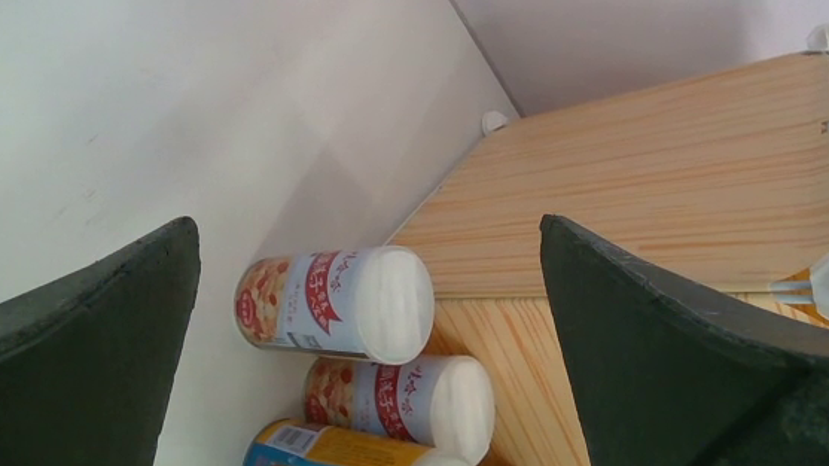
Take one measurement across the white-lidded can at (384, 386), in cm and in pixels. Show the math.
True span ≈ 13.2 cm
Endpoints: (312, 367), (495, 417)
Apparent span = √((495 − 312)² + (417 − 367)²) = 190 px
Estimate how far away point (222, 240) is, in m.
0.39
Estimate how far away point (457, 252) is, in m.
0.42
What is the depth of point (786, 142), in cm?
35.1
